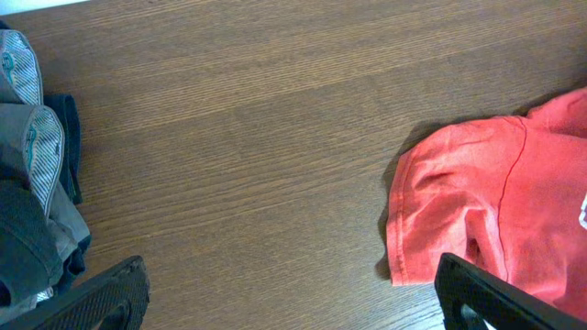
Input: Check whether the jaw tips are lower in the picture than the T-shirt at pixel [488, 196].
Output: Yes
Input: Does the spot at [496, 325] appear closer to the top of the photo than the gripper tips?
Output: No
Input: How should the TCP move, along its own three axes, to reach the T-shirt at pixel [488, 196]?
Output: 197 mm right / 88 mm down / 185 mm forward
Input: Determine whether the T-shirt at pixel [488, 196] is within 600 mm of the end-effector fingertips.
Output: Yes
